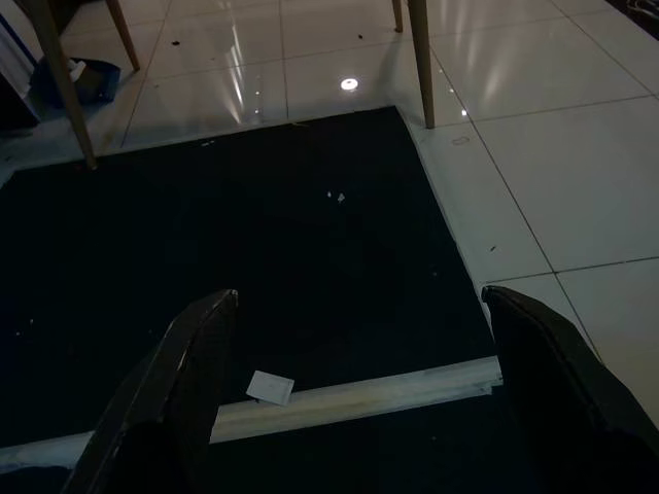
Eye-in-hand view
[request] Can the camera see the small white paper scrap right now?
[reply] Yes
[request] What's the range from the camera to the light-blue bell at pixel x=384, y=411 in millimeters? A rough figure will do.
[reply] I'd need a view that shows the light-blue bell, and this one doesn't.
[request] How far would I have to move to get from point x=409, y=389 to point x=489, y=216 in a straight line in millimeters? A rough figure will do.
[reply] 488 millimeters
